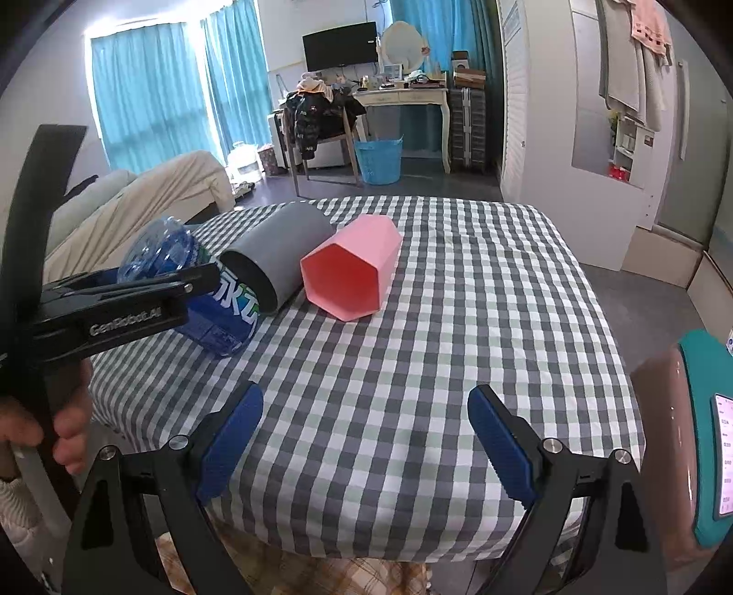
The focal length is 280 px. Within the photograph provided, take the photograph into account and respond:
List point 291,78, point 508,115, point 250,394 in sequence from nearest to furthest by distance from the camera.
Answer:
point 250,394
point 508,115
point 291,78

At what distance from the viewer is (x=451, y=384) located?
175 millimetres

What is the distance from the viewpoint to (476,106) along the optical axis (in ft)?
5.129

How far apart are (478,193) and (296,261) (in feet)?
5.998

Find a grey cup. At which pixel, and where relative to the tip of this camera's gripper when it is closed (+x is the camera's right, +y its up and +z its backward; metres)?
[279,252], offset (-0.070, 0.080, -0.085)

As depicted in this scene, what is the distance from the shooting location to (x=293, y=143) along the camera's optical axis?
64.45 inches

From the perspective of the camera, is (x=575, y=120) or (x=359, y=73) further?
(x=359, y=73)

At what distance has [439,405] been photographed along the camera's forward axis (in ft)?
0.541

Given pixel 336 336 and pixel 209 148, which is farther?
pixel 209 148

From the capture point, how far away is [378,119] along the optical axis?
2179 millimetres

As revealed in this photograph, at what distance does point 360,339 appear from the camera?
0.212 meters

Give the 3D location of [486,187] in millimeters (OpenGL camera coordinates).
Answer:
(852, 852, -1754)

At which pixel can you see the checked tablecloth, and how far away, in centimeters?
[435, 293], 24.1 centimeters

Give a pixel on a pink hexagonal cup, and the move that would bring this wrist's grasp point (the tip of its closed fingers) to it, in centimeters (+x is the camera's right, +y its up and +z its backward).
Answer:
[350, 270], offset (-1.3, 6.2, -6.8)

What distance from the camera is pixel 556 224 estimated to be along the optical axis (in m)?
0.958

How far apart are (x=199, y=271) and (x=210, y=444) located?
11.1cm

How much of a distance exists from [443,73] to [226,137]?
108.40 inches

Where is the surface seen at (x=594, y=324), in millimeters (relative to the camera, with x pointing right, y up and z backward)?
(199, -15, -187)

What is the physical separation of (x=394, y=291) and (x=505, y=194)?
1622 millimetres

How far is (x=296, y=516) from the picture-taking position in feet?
0.407
